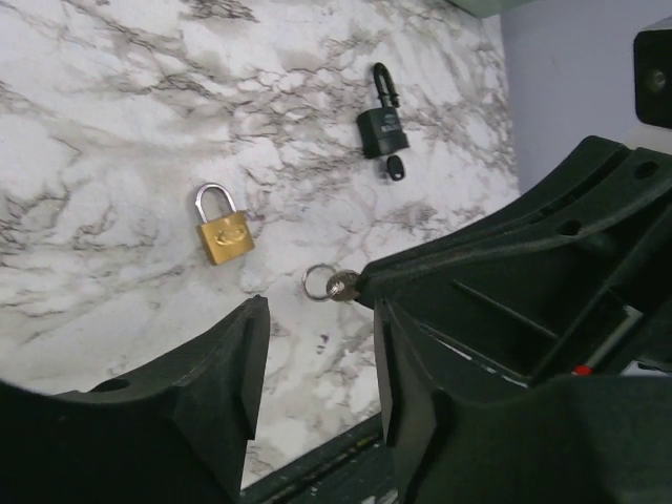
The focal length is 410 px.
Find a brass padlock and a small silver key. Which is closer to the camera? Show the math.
Brass padlock: at (227, 238), depth ≈ 30.3 cm
Small silver key: at (343, 278), depth ≈ 16.7 cm
Depths: 16.7 < 30.3
Closer: small silver key
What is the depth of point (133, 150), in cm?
27.1
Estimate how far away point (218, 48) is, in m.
0.32
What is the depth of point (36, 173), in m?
0.23
